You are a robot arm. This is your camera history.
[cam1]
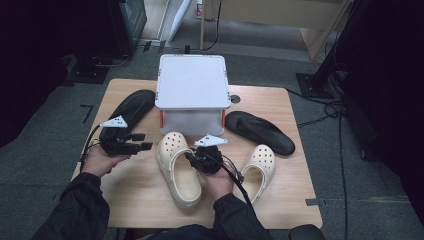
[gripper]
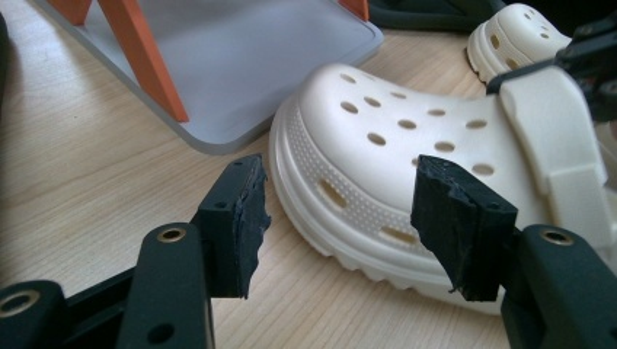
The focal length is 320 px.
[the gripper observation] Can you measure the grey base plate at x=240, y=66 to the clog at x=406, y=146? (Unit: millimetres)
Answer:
149 mm
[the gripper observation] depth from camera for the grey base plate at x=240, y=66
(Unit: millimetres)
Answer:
247 mm
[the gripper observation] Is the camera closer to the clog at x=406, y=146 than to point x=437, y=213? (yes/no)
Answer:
no
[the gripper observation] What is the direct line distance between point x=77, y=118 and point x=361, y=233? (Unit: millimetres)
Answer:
183 mm
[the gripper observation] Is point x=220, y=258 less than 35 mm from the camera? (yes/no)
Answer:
no
